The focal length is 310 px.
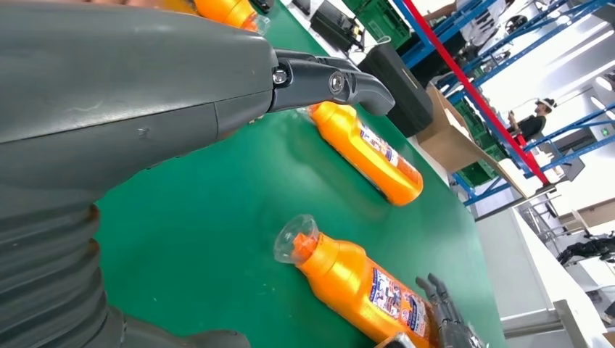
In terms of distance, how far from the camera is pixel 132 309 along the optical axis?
0.23 metres

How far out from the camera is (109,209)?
26.2 centimetres

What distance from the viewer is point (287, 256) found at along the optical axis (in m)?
0.34

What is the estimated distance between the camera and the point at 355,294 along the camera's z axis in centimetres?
34.4
